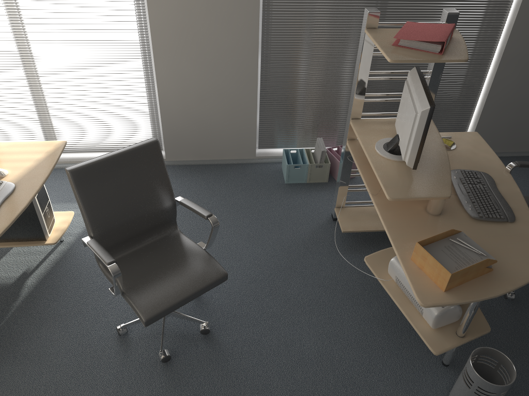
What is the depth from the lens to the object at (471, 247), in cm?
218.9
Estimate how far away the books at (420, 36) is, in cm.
246.4
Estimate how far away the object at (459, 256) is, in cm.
214.6
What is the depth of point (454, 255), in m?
2.15
